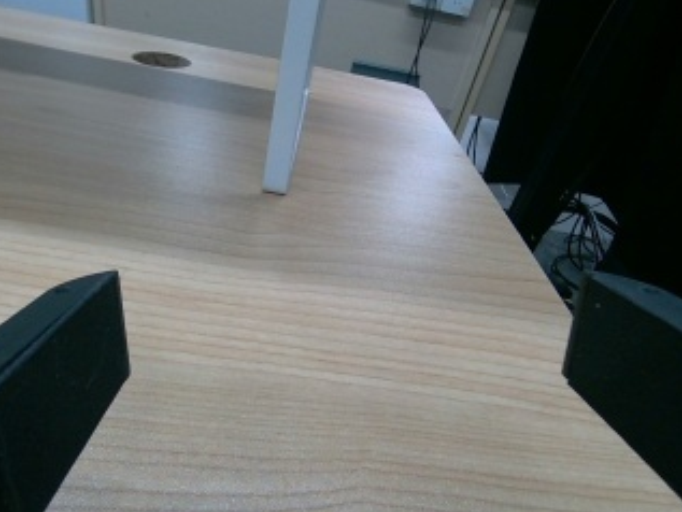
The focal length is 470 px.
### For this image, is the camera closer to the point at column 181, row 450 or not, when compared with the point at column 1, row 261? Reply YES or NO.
YES

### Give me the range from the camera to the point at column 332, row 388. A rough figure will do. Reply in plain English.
I'd estimate 19 centimeters.

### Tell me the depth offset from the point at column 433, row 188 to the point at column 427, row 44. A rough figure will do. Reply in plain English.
Roughly 134 centimeters farther from the camera.

